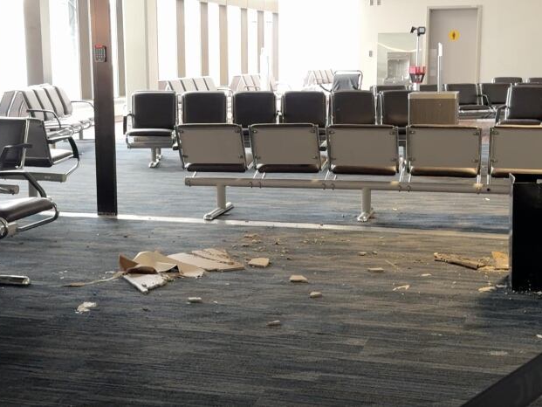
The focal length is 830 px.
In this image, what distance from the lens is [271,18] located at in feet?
78.3

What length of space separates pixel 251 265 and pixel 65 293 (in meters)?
1.13

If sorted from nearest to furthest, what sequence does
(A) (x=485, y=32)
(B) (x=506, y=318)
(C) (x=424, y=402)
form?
1. (C) (x=424, y=402)
2. (B) (x=506, y=318)
3. (A) (x=485, y=32)

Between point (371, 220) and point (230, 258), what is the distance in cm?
156

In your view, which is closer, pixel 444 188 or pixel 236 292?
pixel 236 292

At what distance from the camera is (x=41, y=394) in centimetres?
312

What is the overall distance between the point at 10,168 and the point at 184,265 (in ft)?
7.12

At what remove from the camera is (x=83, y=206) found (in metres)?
7.19

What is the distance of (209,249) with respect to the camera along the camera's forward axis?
5.41 meters

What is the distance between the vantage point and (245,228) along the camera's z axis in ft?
20.1

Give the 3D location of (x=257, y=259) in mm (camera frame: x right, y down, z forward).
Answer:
(-86, 347, 5119)

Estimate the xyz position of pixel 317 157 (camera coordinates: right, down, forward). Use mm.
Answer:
(355, -351, 6362)

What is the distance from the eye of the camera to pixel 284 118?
27.3 ft

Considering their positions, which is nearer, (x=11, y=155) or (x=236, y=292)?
(x=236, y=292)

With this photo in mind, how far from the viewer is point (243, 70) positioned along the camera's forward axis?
21.3 metres

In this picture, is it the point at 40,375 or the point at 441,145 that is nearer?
the point at 40,375

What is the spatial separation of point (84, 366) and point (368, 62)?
15127 mm

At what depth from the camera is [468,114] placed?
11.5 metres

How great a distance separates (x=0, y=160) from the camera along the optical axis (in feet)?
20.3

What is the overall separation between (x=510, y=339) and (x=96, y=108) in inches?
160

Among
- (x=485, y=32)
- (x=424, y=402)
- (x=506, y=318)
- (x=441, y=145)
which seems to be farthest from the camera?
(x=485, y=32)

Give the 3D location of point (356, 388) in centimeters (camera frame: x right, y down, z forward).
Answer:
(32, 70, 314)

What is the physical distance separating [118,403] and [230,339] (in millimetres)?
797
